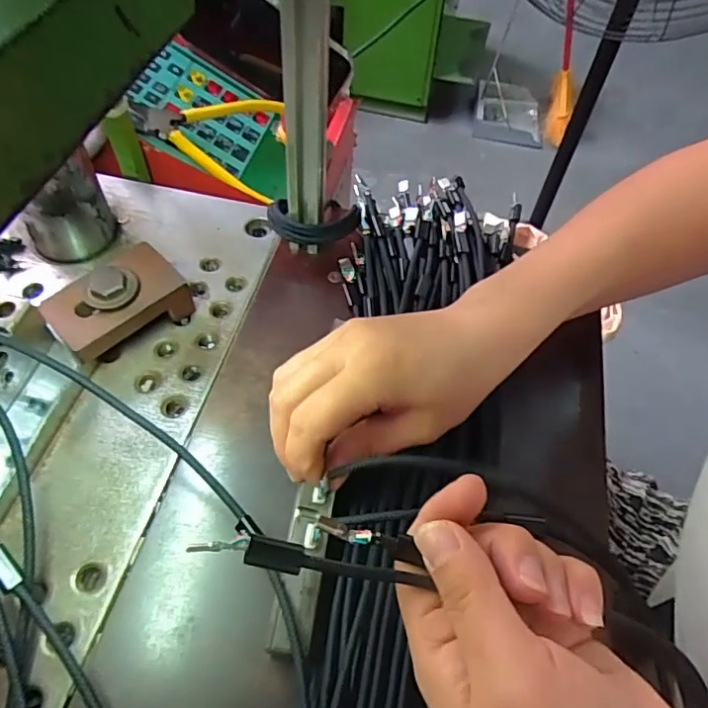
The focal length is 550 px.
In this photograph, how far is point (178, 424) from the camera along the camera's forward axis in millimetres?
311

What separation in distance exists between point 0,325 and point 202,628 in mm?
183

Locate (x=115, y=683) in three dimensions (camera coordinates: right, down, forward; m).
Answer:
(-0.103, 0.142, 0.239)

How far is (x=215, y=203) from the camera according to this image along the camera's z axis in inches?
16.46

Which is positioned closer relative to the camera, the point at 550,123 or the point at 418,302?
the point at 418,302

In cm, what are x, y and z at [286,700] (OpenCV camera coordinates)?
(-2.9, 14.9, 23.8)

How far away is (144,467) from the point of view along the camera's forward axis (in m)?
0.294

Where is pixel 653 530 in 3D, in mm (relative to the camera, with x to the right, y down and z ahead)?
(245, 145, 455)

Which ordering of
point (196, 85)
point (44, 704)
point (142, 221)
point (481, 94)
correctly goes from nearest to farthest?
1. point (44, 704)
2. point (142, 221)
3. point (196, 85)
4. point (481, 94)

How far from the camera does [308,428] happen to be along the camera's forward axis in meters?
0.239

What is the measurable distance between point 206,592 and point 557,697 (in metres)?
0.167

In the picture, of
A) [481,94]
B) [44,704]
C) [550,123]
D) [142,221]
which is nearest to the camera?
[44,704]

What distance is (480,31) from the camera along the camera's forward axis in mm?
2259

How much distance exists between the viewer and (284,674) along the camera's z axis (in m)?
0.245

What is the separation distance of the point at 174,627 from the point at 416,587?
127mm

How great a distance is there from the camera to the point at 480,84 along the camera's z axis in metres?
2.031

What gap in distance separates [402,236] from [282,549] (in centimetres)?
25.7

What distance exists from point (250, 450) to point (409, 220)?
19.9 cm

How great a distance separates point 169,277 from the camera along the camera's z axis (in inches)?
13.33

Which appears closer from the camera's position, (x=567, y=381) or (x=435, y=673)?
(x=435, y=673)

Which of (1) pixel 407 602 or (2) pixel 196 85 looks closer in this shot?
(1) pixel 407 602

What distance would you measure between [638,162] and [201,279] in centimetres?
216.3

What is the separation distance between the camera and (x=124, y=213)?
1.331 feet
